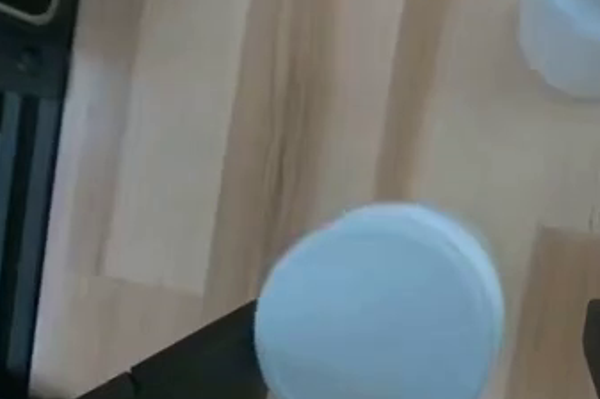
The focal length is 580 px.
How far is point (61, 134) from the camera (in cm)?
17.2
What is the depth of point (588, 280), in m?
0.14
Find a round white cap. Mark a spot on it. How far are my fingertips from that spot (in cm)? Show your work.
Where the fingertips would meet: at (433, 322), depth ≈ 10.9 cm
Round white cap: at (380, 314), depth ≈ 8.3 cm
Forward = object depth − fingertip depth = 8.3 − 10.9 = -2.6 cm
Right of the fingertips ≈ -1.0 cm
Down from the fingertips ≈ -0.6 cm
Straight-line distance = √(forward² + right² + down²) = √((-2.6)² + (-1.0)² + (-0.6)²) = 2.8 cm
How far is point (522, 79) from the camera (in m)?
0.15
